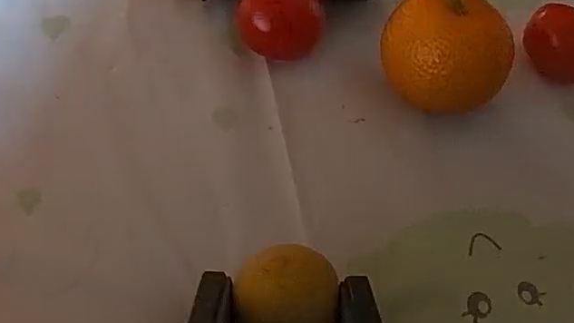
Q: Looking at the orange-ish fruit seen at (449, 48) and the small round yellow-brown fruit seen at (287, 285), which would measure shorter in length if you took a ruler to it?
A: The small round yellow-brown fruit.
Q: Toward which side of the frame must the small round yellow-brown fruit seen at (287, 285) be moved to get to the orange-ish fruit seen at (449, 48)? Say left or right.
A: Right.
Q: On screen, must the small round yellow-brown fruit seen at (287, 285) move down or up to reach the orange-ish fruit seen at (449, 48)?
A: Up.
